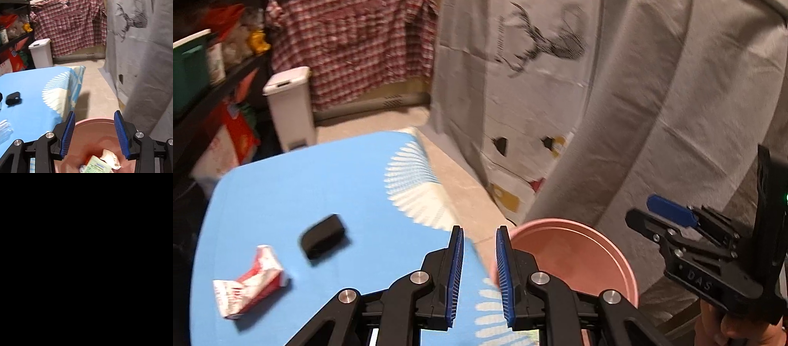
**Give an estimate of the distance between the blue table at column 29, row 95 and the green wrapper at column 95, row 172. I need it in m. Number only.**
0.379

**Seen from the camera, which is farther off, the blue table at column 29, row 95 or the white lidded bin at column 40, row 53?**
white lidded bin

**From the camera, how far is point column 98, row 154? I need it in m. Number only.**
0.395

